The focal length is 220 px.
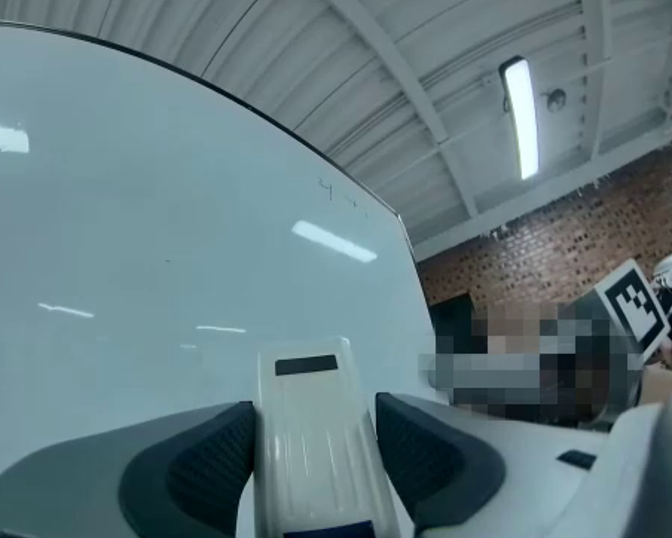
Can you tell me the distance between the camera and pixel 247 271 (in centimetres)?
21.7

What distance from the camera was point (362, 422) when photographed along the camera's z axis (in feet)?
0.264

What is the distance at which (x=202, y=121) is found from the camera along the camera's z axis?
0.833ft

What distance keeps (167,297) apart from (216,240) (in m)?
0.078

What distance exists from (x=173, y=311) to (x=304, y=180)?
31.5 cm

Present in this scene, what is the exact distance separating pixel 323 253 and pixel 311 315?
0.361ft

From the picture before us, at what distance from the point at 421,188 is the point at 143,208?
2.465 metres

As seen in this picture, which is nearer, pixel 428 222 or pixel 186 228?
pixel 186 228

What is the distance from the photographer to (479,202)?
245.6cm

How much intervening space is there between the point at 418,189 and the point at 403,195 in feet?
0.537

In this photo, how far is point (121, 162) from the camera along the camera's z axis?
0.487ft

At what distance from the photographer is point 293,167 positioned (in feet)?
1.243

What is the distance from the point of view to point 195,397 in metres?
0.129

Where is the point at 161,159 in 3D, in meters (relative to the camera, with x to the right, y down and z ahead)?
(-0.178, -0.120, 0.185)

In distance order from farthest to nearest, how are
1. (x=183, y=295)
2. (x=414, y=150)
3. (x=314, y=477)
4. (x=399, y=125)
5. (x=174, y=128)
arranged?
(x=414, y=150), (x=399, y=125), (x=174, y=128), (x=183, y=295), (x=314, y=477)

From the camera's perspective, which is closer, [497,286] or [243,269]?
[243,269]

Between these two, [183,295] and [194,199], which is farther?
[194,199]

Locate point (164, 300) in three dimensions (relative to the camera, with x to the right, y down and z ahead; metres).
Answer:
(-0.132, 0.022, 0.142)

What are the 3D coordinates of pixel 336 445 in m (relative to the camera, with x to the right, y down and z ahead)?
(0.002, 0.071, 0.074)

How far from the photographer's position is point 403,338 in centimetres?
42.6

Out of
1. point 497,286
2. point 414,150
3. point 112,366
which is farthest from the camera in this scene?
point 497,286

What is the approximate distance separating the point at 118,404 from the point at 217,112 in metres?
0.387

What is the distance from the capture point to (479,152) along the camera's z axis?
1823 mm
